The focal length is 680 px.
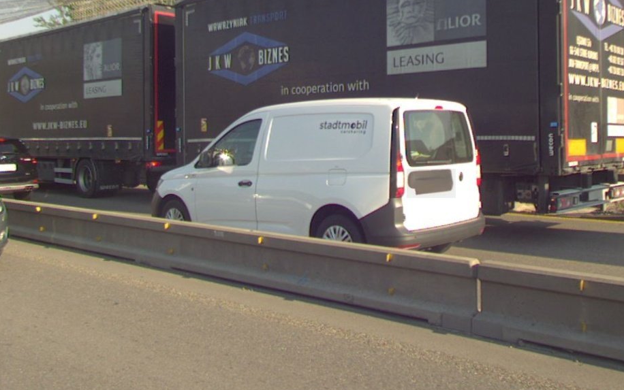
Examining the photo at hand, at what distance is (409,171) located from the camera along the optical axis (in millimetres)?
6198

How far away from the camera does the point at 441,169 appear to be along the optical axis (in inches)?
244

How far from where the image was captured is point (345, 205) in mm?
6662

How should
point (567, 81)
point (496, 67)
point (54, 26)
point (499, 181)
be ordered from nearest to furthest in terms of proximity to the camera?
1. point (499, 181)
2. point (567, 81)
3. point (496, 67)
4. point (54, 26)

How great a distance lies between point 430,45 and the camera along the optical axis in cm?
910

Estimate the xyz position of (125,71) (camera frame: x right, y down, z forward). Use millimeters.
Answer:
(-3900, -2527, 14207)

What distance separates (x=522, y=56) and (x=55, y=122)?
12.0 metres

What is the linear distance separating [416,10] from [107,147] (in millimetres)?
8285

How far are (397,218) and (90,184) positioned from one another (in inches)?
455

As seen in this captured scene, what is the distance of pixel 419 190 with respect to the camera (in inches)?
239

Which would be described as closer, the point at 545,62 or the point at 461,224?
the point at 461,224

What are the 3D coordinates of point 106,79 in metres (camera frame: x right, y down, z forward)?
(-4.46, -2.46, 14.83)

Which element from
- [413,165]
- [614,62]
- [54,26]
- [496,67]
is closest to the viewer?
[413,165]

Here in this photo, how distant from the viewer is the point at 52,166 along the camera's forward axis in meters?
16.8

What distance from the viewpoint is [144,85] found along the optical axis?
13895 mm

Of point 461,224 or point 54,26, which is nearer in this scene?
point 461,224

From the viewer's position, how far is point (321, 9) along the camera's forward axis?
1047 centimetres

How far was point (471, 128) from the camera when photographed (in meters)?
7.22

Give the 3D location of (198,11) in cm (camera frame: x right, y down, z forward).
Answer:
(-210, -330, 1243)

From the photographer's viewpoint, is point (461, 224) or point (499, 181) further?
point (499, 181)

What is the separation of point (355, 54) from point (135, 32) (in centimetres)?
573

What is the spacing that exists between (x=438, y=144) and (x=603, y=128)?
3869 millimetres

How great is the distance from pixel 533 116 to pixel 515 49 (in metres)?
0.84
